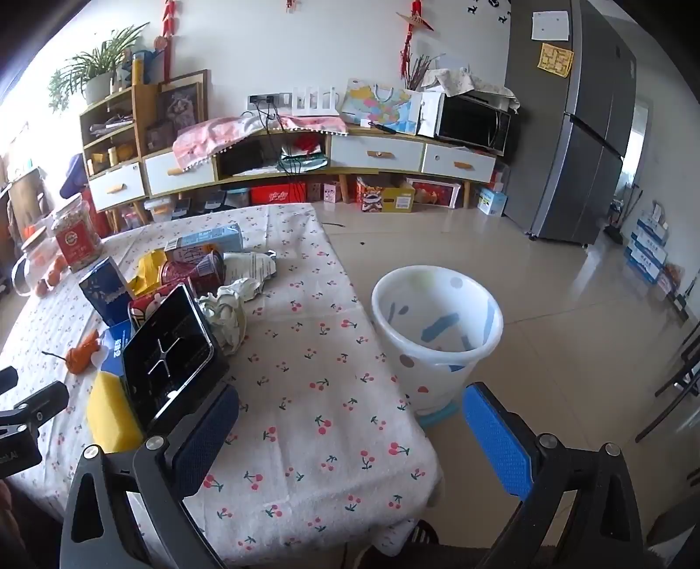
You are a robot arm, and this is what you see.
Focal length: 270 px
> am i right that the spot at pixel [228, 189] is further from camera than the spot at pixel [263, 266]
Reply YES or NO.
YES.
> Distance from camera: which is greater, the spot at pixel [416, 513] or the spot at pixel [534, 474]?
spot at pixel [416, 513]
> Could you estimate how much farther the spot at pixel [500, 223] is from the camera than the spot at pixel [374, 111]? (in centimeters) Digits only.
24.6
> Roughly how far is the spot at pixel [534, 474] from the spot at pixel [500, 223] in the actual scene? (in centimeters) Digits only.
168.3
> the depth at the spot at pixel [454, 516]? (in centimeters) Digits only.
38.2
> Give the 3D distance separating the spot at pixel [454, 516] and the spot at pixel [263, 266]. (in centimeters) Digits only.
56.0
